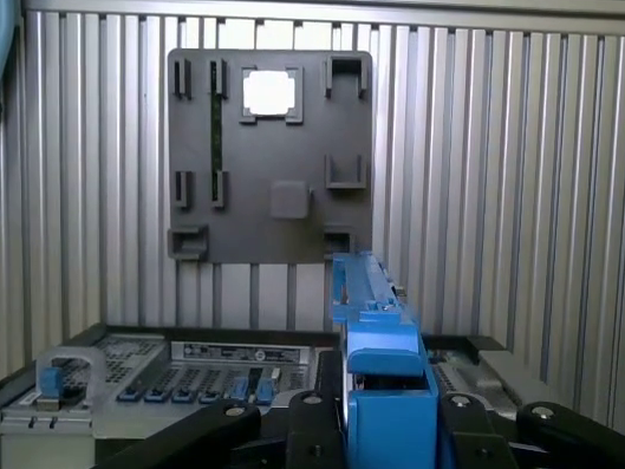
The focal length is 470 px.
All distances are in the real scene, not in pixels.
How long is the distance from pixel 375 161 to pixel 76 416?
1.137 feet

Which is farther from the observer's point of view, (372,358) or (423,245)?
(423,245)

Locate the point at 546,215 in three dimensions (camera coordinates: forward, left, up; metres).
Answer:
(0.492, -0.252, 0.020)

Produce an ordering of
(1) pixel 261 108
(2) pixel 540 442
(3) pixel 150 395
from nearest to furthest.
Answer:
(2) pixel 540 442, (3) pixel 150 395, (1) pixel 261 108

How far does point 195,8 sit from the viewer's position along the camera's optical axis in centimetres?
47.7

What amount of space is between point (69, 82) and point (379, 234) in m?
0.356

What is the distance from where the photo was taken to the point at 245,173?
480 millimetres

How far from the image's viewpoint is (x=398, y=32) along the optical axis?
1.595 ft

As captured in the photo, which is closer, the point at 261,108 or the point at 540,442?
the point at 540,442

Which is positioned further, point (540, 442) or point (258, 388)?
point (258, 388)

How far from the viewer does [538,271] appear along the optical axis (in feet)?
1.628

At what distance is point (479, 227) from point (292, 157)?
212 mm

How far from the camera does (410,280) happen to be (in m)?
0.495

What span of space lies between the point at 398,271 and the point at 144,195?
0.275 m

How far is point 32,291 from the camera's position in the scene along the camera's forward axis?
491 millimetres

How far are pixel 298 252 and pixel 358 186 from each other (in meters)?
0.092

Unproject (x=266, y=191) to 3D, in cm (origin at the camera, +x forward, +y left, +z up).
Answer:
(48.1, 4.7, 4.4)

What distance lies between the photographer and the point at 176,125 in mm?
476

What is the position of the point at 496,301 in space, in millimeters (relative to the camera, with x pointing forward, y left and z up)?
(498, -199, -73)

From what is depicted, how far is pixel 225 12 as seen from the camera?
47.8 centimetres

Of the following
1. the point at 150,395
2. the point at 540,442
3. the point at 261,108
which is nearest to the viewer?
the point at 540,442

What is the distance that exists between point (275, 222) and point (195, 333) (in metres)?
0.140

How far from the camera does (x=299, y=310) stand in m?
0.497
